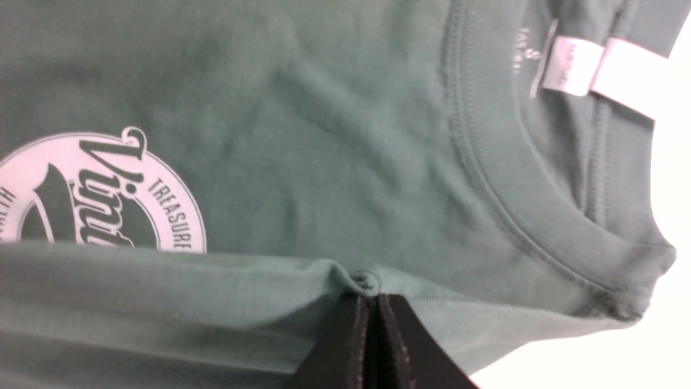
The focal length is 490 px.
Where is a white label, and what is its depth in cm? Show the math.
Pixel: (576, 53)
Edge pixels: (565, 92), (581, 39)
Size in the image = √((581 - 565)² + (92 - 39)²) = 55 px
Real size ≈ 2.0 cm
Distance = focal length × real size / size in the image = 490 × 2.0 / 55 = 17.8 cm
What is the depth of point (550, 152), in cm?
19.6
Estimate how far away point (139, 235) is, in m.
0.18
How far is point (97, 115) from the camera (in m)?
0.17
